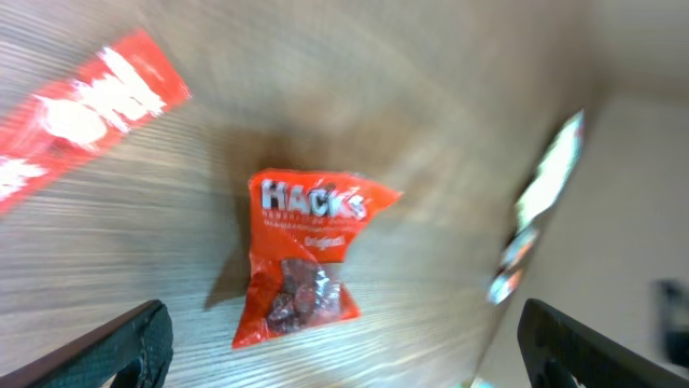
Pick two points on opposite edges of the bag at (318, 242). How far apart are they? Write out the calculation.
Actual span ~ 11.6 cm
Edges: (310, 327), (325, 172)
Span in pixels = sqrt((325 - 310)**2 + (327 - 172)**2) = 156 px
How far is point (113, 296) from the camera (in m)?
0.209
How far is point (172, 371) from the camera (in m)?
0.258
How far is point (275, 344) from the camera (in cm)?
32.7
